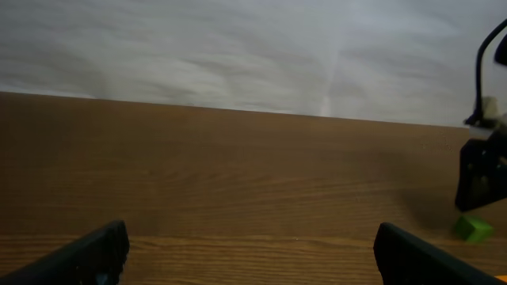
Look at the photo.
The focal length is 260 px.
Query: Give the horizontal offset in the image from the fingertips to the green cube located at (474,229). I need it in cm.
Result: right 29.3cm
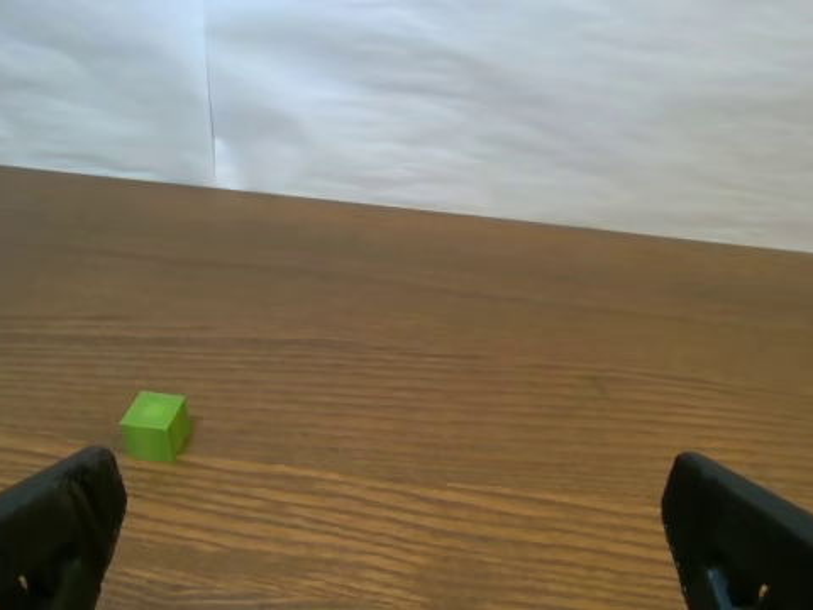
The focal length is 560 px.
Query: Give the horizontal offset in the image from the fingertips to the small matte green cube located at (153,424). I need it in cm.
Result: left 13.7cm
